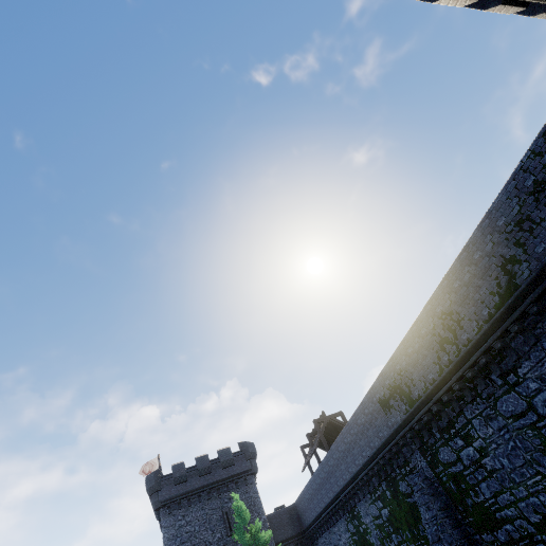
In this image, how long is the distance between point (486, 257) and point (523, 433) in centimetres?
663

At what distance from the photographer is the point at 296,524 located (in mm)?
35601

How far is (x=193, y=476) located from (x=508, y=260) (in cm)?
3556

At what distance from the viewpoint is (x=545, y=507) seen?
1258 cm

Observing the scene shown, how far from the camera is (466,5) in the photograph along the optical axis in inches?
542

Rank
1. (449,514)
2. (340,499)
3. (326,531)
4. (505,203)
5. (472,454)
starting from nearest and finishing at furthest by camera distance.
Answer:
(505,203) → (472,454) → (449,514) → (340,499) → (326,531)

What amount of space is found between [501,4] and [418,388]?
15824 mm

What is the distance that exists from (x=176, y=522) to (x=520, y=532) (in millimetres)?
30068

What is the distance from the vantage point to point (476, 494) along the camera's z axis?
15217 mm

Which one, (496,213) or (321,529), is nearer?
(496,213)

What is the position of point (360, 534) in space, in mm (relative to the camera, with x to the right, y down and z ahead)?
(6385, 19439, 25292)

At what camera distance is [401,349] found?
689 inches

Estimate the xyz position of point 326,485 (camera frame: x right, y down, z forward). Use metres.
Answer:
(4.35, 17.69, 28.30)

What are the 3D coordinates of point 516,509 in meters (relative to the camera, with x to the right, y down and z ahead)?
(9.42, 9.20, 13.59)

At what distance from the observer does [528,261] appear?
11.4 metres

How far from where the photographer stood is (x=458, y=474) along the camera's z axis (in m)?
16.0

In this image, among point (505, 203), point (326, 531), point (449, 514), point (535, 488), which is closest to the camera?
point (505, 203)

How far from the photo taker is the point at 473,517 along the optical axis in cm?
1556

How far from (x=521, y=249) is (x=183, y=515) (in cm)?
3660

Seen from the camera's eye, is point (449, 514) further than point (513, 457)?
Yes

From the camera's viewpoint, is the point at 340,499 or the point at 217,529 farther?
the point at 217,529

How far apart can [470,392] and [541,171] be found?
354 inches

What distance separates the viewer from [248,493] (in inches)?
1376
